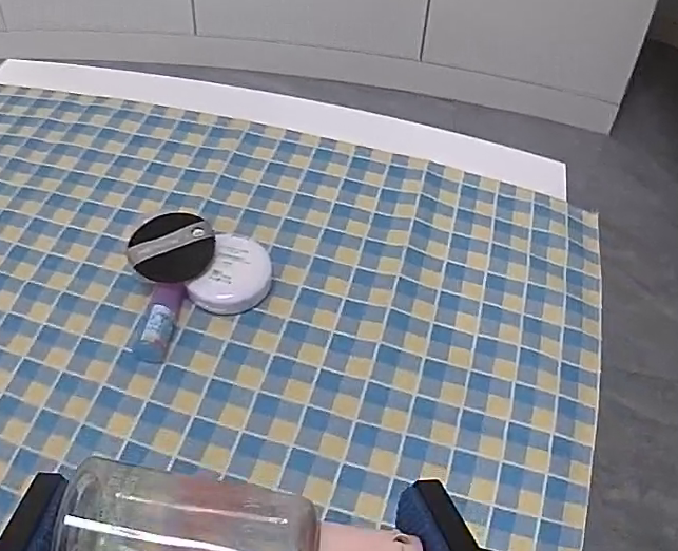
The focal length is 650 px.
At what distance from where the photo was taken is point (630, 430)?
0.891 m

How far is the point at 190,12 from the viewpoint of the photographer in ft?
4.072

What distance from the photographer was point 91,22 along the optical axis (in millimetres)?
1275

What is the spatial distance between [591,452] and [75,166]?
421mm

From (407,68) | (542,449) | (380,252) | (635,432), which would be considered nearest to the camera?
(542,449)

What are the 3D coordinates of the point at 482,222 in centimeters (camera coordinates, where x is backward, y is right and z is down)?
(-47.0, 10.6, -3.9)

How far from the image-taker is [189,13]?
1.247 metres

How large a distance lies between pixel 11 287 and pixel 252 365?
0.176 m

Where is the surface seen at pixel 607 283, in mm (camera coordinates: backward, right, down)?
(-1061, 468, 7)

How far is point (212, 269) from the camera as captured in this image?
399 mm

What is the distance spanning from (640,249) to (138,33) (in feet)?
3.617

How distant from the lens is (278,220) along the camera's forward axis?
1.490 feet

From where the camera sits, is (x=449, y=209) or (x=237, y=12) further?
(x=237, y=12)

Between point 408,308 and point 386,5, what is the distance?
944 millimetres

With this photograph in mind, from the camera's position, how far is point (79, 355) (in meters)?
0.371

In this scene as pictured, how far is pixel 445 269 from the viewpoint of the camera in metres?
0.438

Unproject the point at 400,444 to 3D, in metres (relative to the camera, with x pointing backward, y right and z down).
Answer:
(-0.355, 0.036, 0.094)

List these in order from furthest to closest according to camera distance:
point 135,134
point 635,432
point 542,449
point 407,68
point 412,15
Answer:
point 407,68
point 412,15
point 635,432
point 135,134
point 542,449

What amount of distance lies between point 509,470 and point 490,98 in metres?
1.103

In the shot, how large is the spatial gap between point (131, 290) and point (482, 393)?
230mm

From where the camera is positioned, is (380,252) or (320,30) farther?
(320,30)

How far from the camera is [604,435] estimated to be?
2.897 ft

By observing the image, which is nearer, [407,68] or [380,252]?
[380,252]
